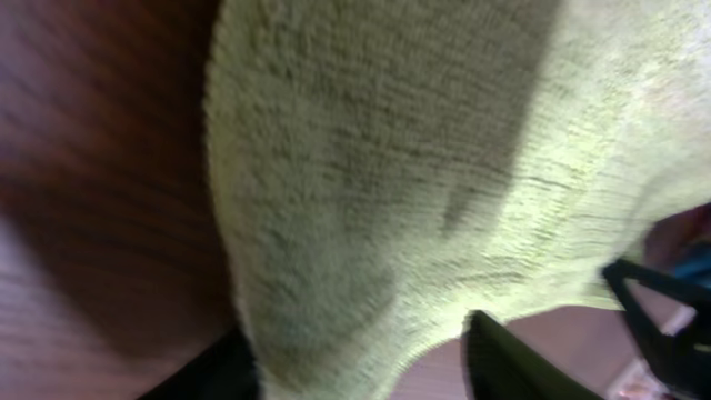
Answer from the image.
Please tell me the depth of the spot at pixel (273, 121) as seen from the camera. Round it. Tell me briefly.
Roughly 3 inches from the viewpoint.

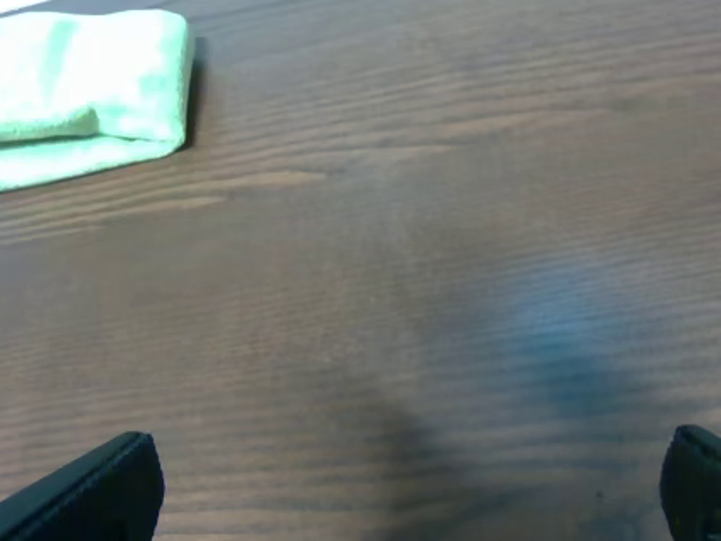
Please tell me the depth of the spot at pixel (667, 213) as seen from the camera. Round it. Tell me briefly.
Roughly 9 inches from the viewpoint.

